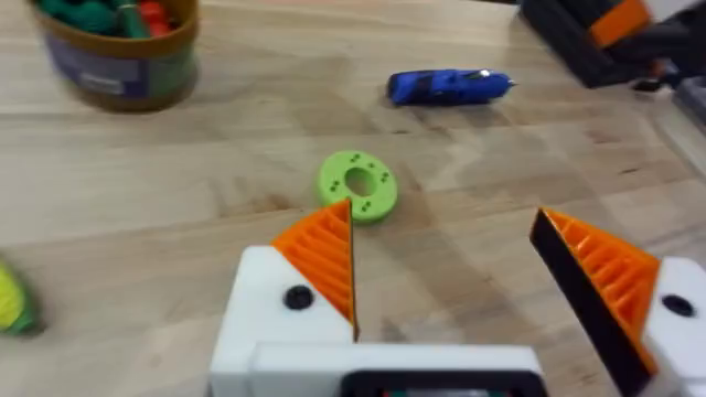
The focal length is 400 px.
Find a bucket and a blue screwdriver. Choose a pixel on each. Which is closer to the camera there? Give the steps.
Bucket: pixel (116, 50), depth: about 33.4 cm
Blue screwdriver: pixel (448, 85), depth: about 55.4 cm
Compare the depths: 33.4 < 55.4
Answer: bucket
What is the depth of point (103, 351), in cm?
29.8
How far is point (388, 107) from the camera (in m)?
0.542
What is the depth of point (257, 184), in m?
0.413
